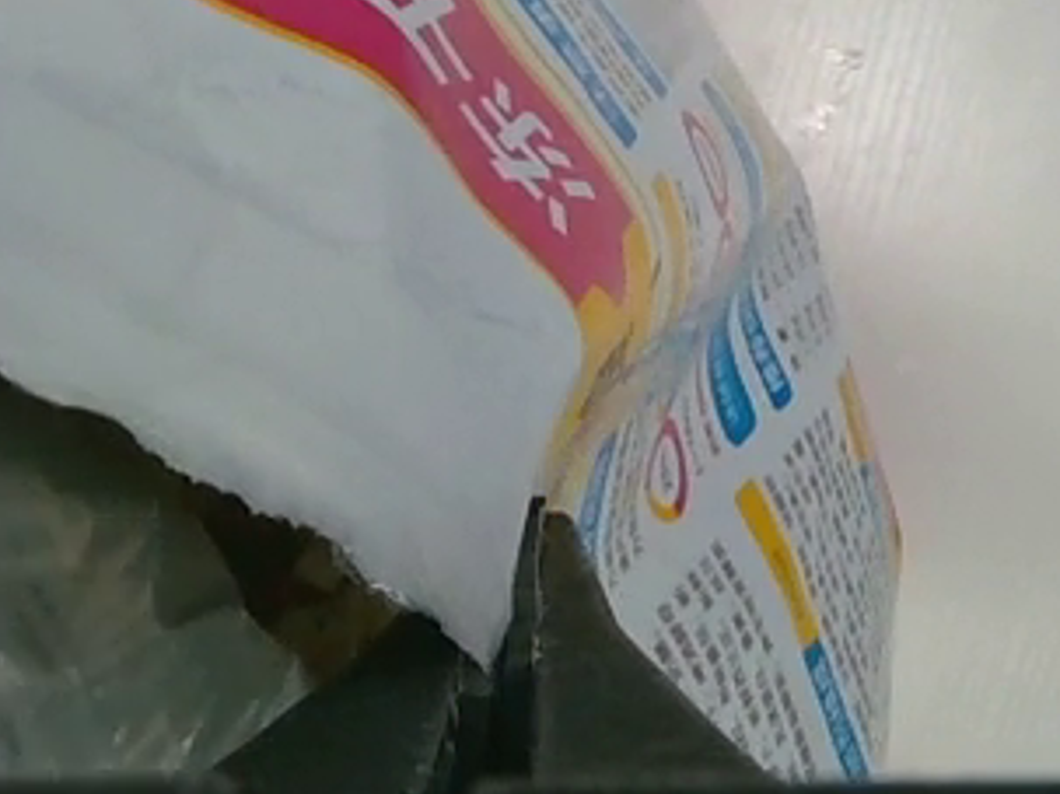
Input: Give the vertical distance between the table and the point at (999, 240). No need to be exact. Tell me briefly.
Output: Measured up from the table, the point at (999, 240) is at 0.00 m.
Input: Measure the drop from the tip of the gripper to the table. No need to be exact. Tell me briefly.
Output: The fingertips are 0.28 m off the table.
